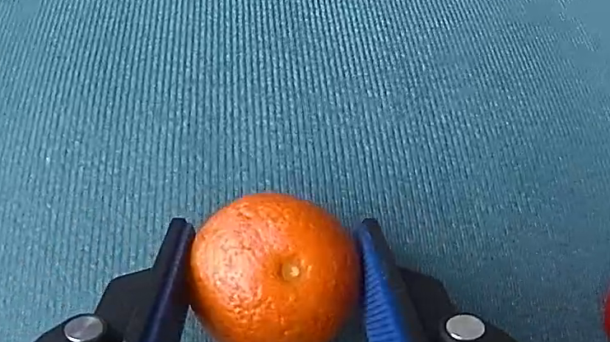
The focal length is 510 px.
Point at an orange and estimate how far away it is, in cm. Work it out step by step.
Pixel: (273, 264)
Edge pixels: (192, 276), (358, 276)
Size in pixels = 358 − 192 = 166 px
Actual size ≈ 3.5 cm
Distance = focal length × actual size / size in pixels = 510 × 3.5 / 166 = 10.8 cm
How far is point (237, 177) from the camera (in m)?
0.151
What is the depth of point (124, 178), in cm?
14.9
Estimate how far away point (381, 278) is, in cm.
9.4
